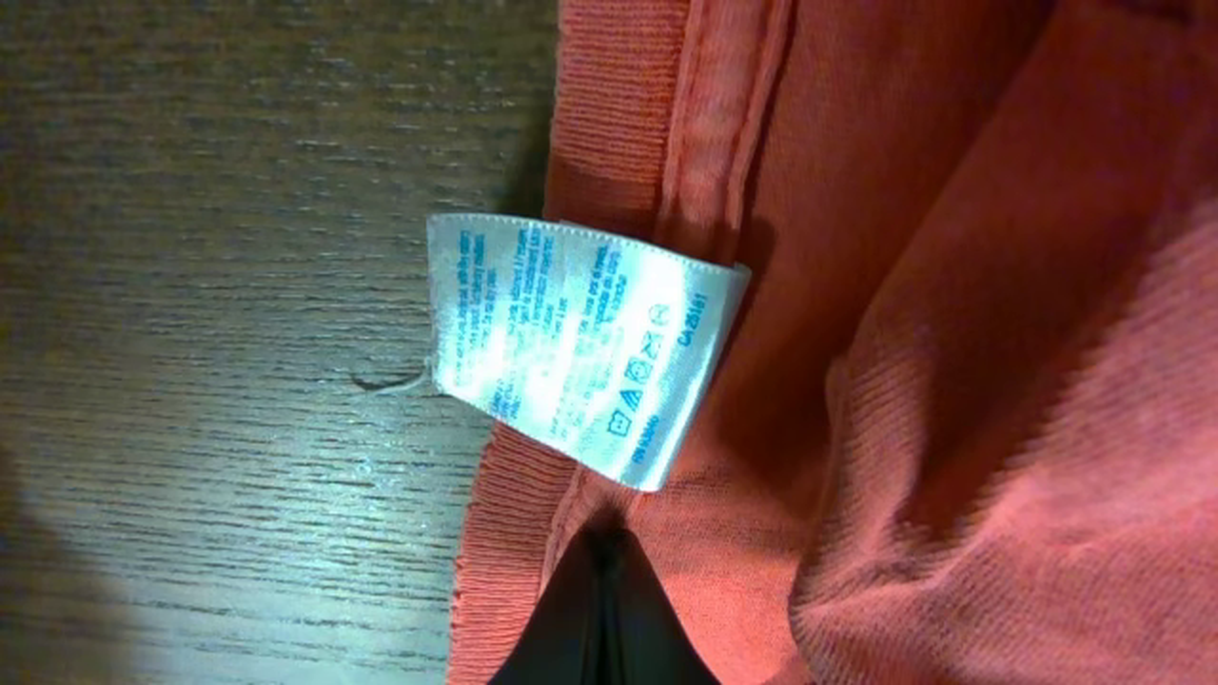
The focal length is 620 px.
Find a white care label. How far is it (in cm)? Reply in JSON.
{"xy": [581, 314], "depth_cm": 7.9}
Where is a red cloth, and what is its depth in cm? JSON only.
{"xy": [927, 520], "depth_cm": 8.1}
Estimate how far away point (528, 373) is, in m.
0.08
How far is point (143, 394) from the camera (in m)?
0.10
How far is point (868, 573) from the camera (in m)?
0.09
